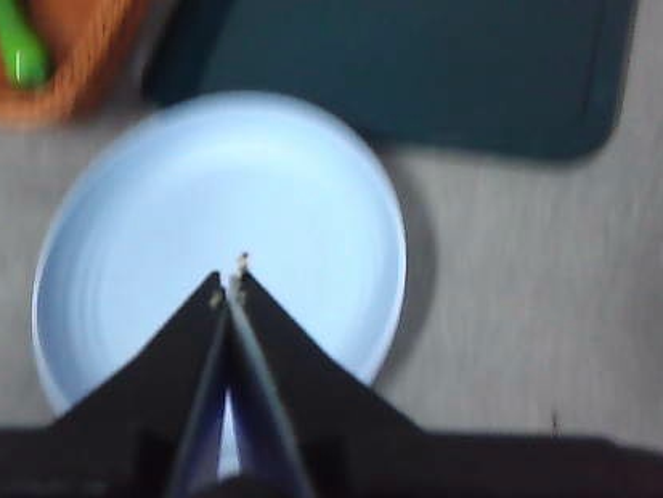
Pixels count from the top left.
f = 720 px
Prompt: If the gripper's lateral error is its position minus the long glossy green pepper at (21, 48)'s, with rightward positive in the camera view, is that error negative or positive?
Response: positive

Prompt: Shifting the gripper to the camera's right: is that moving closer to the long glossy green pepper at (21, 48)?
Response: no

